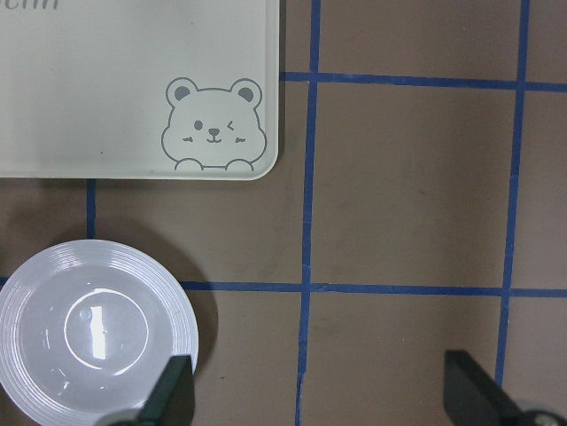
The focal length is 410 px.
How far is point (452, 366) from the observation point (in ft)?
0.458

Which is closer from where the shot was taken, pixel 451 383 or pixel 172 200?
pixel 451 383

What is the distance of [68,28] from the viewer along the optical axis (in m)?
0.443

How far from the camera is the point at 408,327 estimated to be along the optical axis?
48.5cm

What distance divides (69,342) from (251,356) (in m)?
0.207

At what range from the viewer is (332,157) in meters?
0.466

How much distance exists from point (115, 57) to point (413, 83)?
33.2cm

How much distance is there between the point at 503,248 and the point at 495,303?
0.066 metres

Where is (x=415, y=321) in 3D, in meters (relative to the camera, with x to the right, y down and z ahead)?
(0.151, 0.132, 0.485)

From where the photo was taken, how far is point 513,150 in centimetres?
47.3

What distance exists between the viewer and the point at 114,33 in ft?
1.461

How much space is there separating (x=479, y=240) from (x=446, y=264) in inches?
1.90

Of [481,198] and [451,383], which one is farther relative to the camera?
[481,198]

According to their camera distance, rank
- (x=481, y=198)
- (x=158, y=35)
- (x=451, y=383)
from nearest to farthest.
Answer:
(x=451, y=383), (x=158, y=35), (x=481, y=198)

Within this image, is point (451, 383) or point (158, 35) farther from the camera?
point (158, 35)

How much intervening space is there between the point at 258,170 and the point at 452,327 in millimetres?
295

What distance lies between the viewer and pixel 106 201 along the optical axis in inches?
18.16

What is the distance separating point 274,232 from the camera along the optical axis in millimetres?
471

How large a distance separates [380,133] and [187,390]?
38.6 centimetres

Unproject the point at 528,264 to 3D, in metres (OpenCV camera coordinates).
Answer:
(0.284, 0.064, 0.485)

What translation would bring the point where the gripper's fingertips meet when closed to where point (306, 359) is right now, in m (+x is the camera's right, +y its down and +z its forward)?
(0.010, 0.117, 0.325)

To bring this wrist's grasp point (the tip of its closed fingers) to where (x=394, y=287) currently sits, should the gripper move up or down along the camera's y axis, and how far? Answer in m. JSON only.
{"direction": "down", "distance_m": 0.031}

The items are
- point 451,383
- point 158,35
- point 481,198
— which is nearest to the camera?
point 451,383

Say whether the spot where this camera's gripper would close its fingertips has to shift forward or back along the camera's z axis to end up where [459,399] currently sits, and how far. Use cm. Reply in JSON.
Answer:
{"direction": "back", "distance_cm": 2.6}

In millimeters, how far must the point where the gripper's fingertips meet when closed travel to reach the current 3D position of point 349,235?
322

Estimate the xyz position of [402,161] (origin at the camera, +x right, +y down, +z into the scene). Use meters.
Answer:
(0.130, -0.056, 0.469)

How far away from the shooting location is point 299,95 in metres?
0.459
